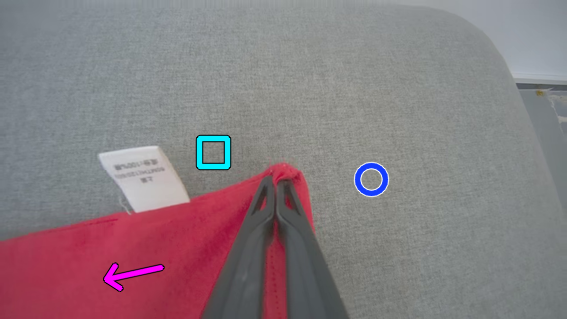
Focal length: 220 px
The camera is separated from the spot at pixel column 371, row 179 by 0.143 metres.
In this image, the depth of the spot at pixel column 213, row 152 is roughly 0.135 metres.
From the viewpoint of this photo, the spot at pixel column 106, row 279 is 0.112 metres away.
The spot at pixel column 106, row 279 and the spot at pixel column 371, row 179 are 0.166 metres apart.
